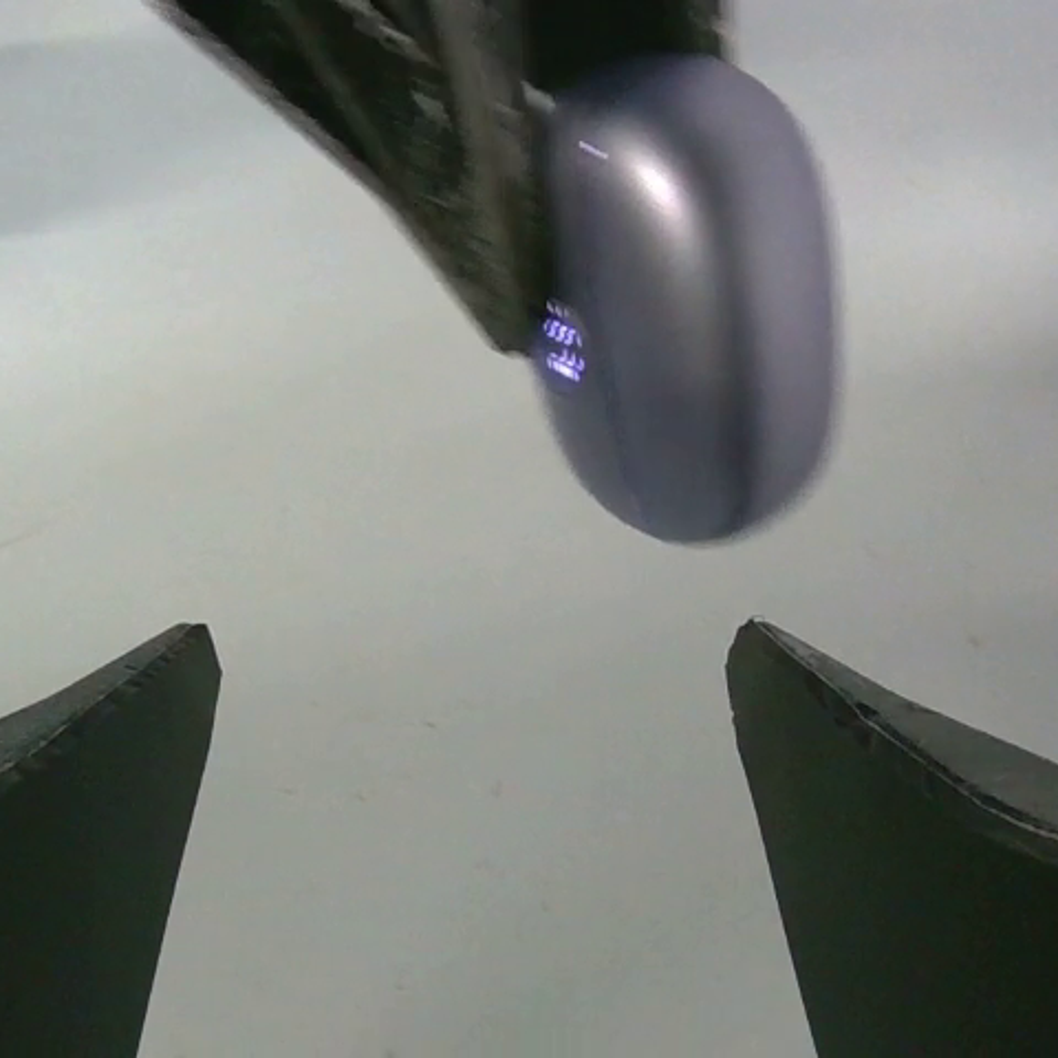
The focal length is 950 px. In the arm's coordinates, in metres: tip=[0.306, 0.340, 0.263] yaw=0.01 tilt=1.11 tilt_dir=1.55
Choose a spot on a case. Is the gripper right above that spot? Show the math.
Case: pixel (693, 287)
Spot straight below the gripper: (435, 709)
Error right in the picture ≈ 0.021 m
Error up in the picture ≈ 0.034 m
Picture right, in the arm's axes = (cos(yaw), sin(yaw)) = (cos(0.01), sin(0.01)) = (1.000, 0.010)
Picture up, in the arm's axes = (-sin(yaw), cos(yaw)) = (-0.010, 1.000)
Move = error right × picture right + error up × picture up = 0.021 × (1.000, 0.010) + 0.034 × (-0.010, 1.000) = (0.021, 0.034) m
Target = tip + move = (0.306, 0.340) + (0.021, 0.034) = (0.327, 0.374) m
Distance to move = √(0.021² + 0.034²) = 0.040 m
Lined up (within 0.02 m)? 0.040 ≥ 0.02, so no
